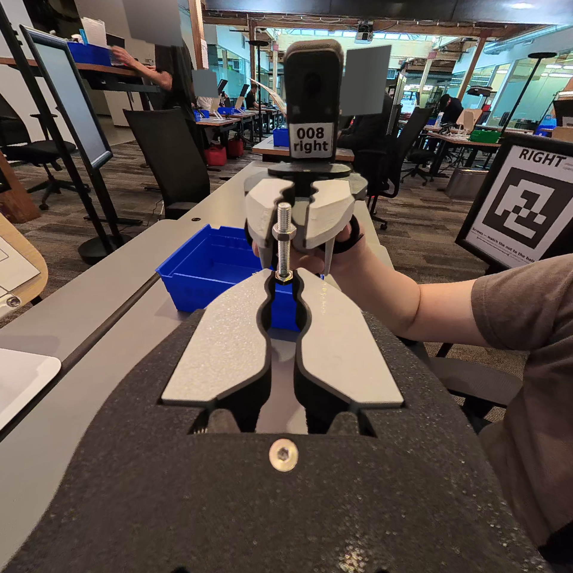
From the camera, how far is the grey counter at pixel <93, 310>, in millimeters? Roughly 471 millimeters from the viewpoint.
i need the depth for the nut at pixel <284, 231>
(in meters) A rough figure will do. Close to 0.11 meters.
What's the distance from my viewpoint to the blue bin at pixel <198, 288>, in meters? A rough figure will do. About 0.42 meters.
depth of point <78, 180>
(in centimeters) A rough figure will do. I'd estimate 159 centimeters.
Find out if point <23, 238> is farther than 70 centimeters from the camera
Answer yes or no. no
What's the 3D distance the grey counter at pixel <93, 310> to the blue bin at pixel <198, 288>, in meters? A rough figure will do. Roughly 0.23 meters in a straight line.
